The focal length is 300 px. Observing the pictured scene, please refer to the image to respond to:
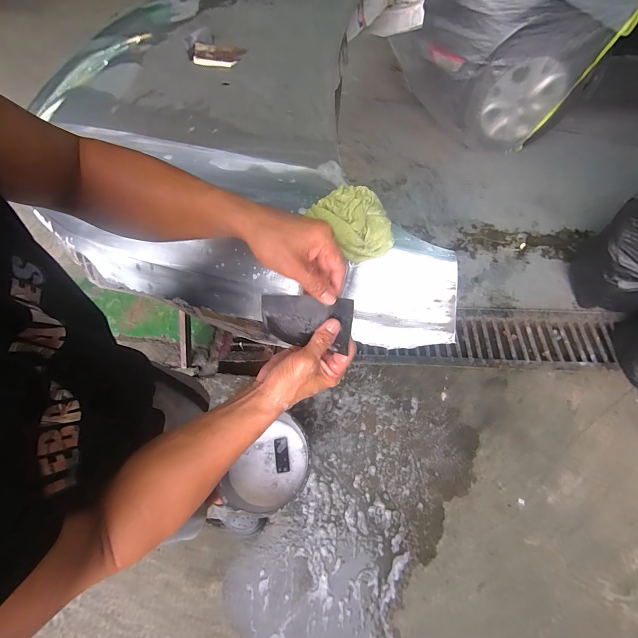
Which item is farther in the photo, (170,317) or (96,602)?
(170,317)

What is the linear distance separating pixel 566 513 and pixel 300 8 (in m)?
1.95

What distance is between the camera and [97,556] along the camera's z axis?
0.816ft

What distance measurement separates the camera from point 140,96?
65.1 centimetres

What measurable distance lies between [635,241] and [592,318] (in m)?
0.40

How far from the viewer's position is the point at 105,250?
1.710ft

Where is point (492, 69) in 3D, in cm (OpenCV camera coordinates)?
(96.9, -139.6, 171.5)

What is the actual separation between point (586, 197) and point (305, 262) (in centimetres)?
227.9

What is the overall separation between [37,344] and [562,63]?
8.427 feet

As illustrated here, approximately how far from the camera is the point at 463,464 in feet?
3.85

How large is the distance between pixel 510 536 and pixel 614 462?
1.766ft

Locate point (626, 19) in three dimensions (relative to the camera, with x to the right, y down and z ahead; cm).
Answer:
(153.5, -149.5, 154.7)

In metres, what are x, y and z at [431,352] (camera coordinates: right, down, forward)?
(0.516, 0.156, 1.392)

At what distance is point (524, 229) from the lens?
1765mm

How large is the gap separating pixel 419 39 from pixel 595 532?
8.452ft

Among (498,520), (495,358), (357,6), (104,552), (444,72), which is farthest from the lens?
(444,72)

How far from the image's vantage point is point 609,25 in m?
1.55

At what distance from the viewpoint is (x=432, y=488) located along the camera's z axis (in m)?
1.13

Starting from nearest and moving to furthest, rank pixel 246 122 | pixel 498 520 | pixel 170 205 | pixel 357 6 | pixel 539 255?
pixel 170 205 < pixel 246 122 < pixel 357 6 < pixel 498 520 < pixel 539 255

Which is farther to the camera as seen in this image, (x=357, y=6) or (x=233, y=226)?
(x=357, y=6)

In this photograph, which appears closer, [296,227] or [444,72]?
[296,227]

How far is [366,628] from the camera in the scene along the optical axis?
950mm

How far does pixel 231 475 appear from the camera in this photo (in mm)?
1022
